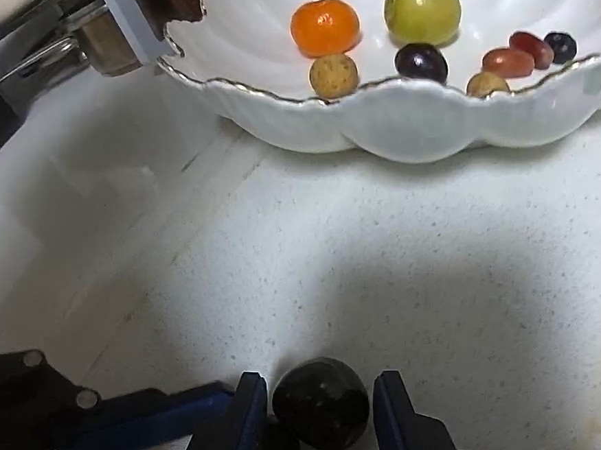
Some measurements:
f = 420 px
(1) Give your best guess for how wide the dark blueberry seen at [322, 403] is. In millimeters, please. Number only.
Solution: 28
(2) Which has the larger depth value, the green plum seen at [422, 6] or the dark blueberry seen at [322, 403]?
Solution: green plum
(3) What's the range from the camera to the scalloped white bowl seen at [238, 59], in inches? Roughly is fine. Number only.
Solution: 10
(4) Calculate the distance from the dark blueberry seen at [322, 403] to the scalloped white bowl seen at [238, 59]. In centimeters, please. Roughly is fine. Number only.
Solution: 22
